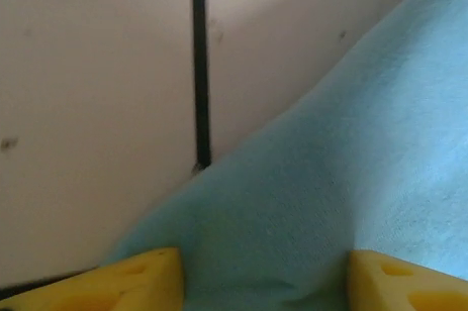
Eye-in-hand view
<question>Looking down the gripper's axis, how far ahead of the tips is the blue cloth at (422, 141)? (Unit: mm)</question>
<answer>18</answer>
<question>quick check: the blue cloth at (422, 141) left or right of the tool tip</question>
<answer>right</answer>
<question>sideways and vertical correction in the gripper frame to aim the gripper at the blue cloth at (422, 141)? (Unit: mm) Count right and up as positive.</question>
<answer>[39, 24]</answer>
